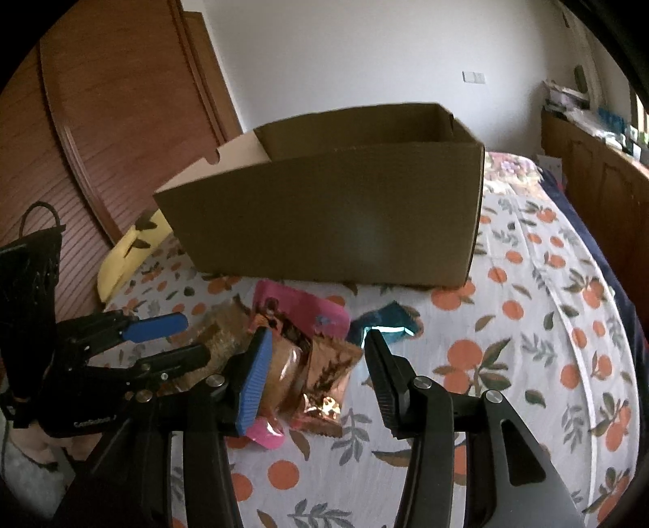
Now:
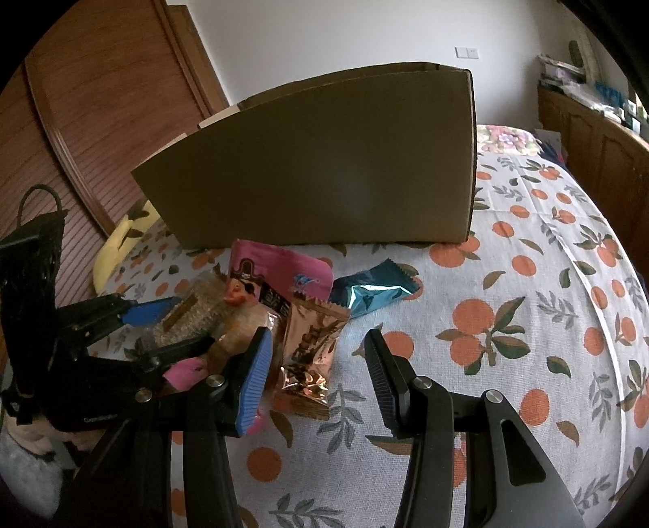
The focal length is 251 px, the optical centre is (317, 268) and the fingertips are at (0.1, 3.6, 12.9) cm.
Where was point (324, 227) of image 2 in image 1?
[338, 267]
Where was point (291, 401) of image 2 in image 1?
[310, 422]
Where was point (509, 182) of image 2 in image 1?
[507, 226]
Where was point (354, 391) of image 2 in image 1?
[363, 414]
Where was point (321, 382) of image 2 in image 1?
[335, 407]
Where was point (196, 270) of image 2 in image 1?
[213, 295]
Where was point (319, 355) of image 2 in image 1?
[335, 385]
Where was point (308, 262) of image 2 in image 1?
[328, 306]
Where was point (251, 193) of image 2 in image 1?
[273, 233]
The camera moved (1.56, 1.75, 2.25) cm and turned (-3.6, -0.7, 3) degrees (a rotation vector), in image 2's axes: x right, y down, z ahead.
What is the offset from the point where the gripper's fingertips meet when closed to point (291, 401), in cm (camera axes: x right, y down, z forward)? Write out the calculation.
Same point in image 1: (310, 422)
Lens distortion: too large to triangulate
Depth ≈ 11.7 cm
Right of the camera ≈ -1.4 cm
Down from the camera ≈ 6.9 cm
Offset = (right, down, depth) − fingertips = (-1.4, 6.9, 11.7) − (0.1, 3.6, 12.9) = (-1.5, 3.3, -1.2) cm
Is that point where the fingertips would close? no
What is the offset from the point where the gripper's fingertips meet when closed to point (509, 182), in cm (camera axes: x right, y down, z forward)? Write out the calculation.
Same point in image 1: (507, 226)
Lens distortion: too large to triangulate
Depth ≈ 20.1 cm
Right of the camera ≈ 20.9 cm
Down from the camera ≈ -9.4 cm
Offset = (right, down, depth) − fingertips = (20.9, -9.4, 20.1) − (0.1, 3.6, 12.9) = (20.8, -13.0, 7.2) cm
Is that point where the fingertips would close? no
